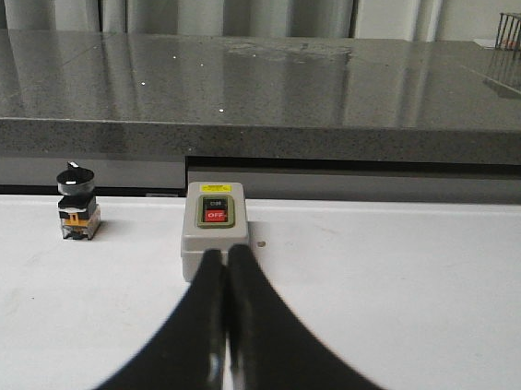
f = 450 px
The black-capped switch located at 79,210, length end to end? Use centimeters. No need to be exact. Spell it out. Eight centimetres.
